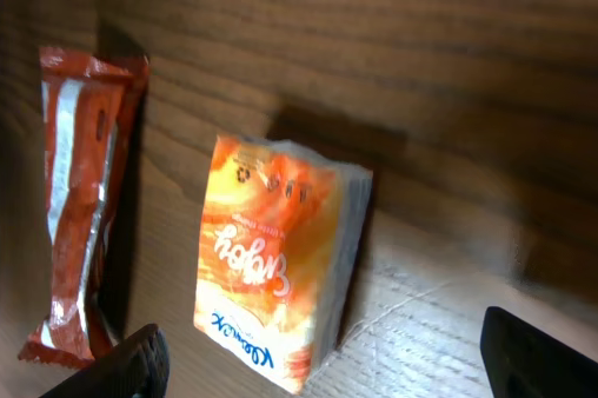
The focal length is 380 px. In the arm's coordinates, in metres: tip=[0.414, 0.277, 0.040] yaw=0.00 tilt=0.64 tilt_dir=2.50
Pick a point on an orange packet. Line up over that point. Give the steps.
Orange packet: at (286, 199)
Where the gripper would land: (379, 303)
Gap right in the image ≈ -0.016 m
Gap up in the image ≈ 0.037 m
Image right, in the arm's axes = (cos(yaw), sin(yaw)) = (cos(0.00), sin(0.00)) = (1.000, 0.000)
Image up, in the arm's axes = (-sin(yaw), cos(yaw)) = (0.000, 1.000)
Move = gap right · image right + gap up · image up = -0.016 · (1.000, 0.000) + 0.037 · (0.000, 1.000) = (-0.016, 0.037) m
Goal = tip + move = (0.414, 0.277) + (-0.016, 0.037) = (0.398, 0.314) m
Length of the move = √((-0.016)² + 0.037²) = 0.040 m
Lined up to begin with (within 0.02 m)? 0.040 ≥ 0.02, so no
